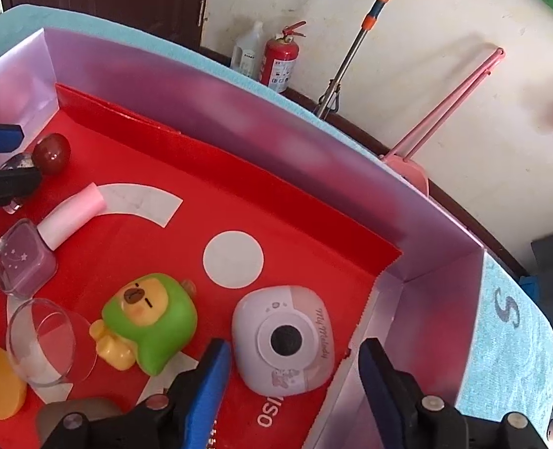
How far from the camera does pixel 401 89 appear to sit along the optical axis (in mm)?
957

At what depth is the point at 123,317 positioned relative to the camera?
105 mm

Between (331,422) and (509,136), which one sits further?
(509,136)

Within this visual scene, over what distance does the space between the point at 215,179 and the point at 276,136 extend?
0.158ft

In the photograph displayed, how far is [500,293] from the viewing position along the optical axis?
0.201 meters

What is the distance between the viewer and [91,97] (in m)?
0.156

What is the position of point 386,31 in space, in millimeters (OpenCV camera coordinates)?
(346, -661, 818)

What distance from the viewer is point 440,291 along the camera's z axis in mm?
135

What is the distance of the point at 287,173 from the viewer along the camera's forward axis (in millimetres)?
150

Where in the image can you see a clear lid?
(46,346)

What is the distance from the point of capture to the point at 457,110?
88.3cm

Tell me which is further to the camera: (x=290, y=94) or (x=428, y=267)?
(x=290, y=94)

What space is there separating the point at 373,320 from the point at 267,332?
70 millimetres

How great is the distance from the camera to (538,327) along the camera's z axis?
19.9 cm

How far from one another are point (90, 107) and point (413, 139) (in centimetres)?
110.7

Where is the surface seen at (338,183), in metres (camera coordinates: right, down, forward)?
(0.029, -0.020, 0.141)

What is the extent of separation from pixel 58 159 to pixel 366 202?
17.6 centimetres
